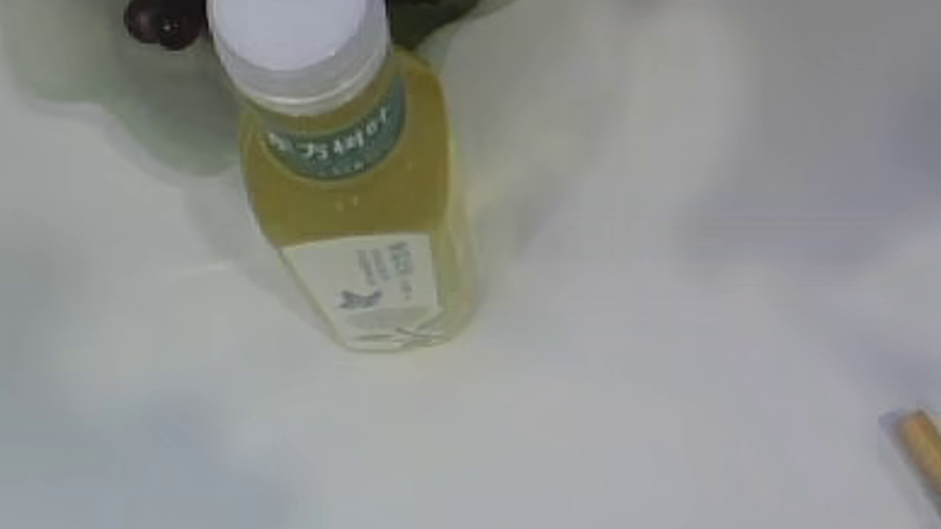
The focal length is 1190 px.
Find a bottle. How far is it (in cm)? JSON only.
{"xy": [345, 122], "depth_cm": 29.6}
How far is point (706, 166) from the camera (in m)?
0.466
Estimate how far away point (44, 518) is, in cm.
46.6
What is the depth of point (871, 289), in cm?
44.9
